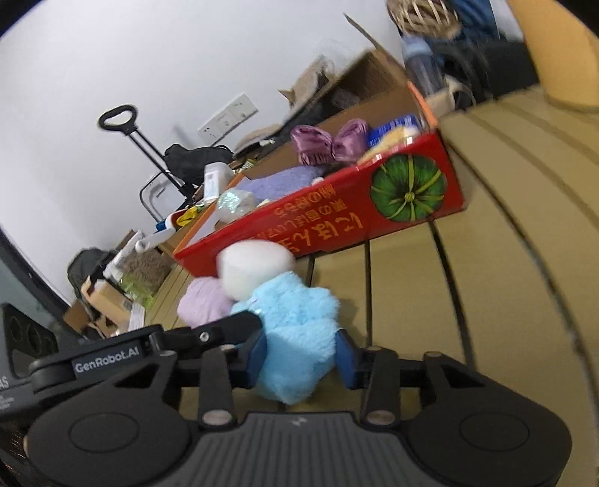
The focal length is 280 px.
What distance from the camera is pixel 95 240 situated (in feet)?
4.72

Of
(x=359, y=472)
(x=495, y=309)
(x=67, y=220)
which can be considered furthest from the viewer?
(x=67, y=220)

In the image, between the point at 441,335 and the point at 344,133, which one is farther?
the point at 344,133

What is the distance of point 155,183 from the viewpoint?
1134mm

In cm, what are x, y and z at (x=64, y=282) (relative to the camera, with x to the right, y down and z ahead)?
(-158.0, 7.6, 136.1)

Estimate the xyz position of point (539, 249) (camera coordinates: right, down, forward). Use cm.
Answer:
(14.3, -1.3, 12.1)

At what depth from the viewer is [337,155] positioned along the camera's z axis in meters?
0.35

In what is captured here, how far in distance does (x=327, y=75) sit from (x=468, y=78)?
381 mm

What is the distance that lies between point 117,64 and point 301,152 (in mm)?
1128

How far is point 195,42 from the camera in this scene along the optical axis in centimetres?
69.5

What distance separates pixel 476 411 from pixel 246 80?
41.20 inches

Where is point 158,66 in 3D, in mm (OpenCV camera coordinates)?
(-551, -794, 759)

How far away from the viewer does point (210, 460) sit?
0.04 metres

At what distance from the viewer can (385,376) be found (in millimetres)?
78

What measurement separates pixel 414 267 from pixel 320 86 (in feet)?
1.68

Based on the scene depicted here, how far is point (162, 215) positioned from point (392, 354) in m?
1.41

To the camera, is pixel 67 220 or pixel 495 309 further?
pixel 67 220

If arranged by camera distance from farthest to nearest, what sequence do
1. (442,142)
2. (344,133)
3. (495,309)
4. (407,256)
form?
1. (344,133)
2. (407,256)
3. (442,142)
4. (495,309)

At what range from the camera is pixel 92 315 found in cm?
112.0

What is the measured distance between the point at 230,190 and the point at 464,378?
0.37m

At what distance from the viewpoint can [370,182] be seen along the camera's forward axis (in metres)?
0.19

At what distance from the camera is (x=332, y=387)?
154 mm
